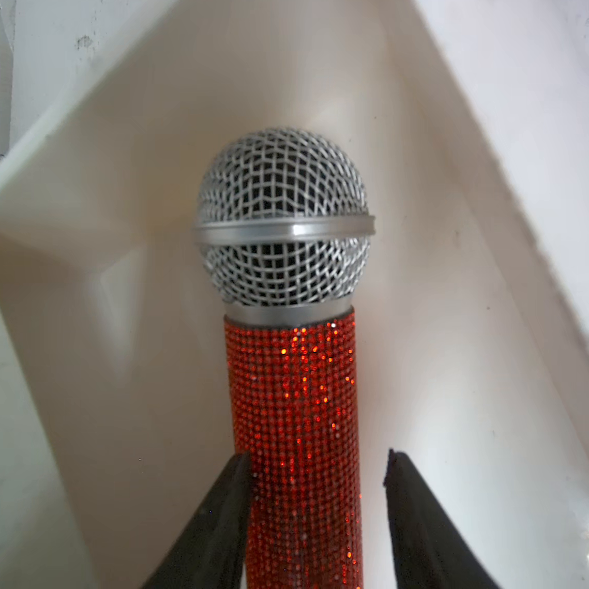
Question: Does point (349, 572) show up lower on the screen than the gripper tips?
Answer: Yes

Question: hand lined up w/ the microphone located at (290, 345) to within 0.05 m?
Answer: Yes

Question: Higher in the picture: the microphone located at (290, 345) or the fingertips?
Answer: The microphone located at (290, 345)

